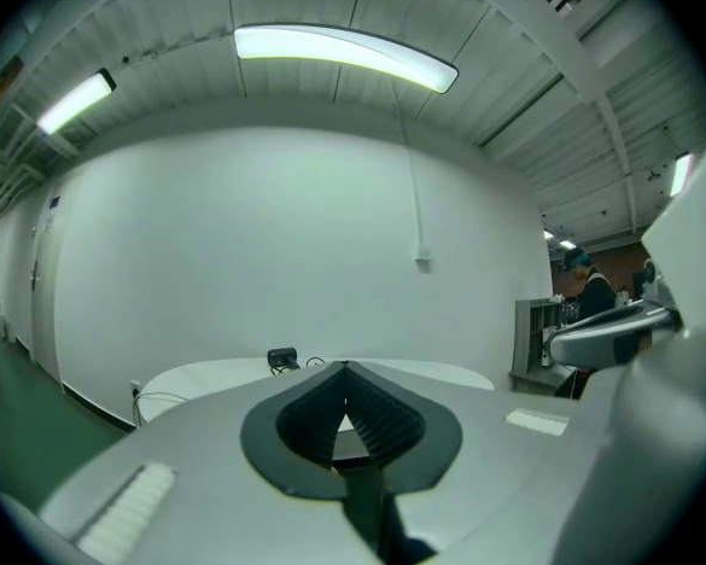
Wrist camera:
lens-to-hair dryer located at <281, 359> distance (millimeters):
703
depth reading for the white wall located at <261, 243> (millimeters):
867
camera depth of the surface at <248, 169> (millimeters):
882
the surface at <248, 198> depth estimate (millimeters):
870
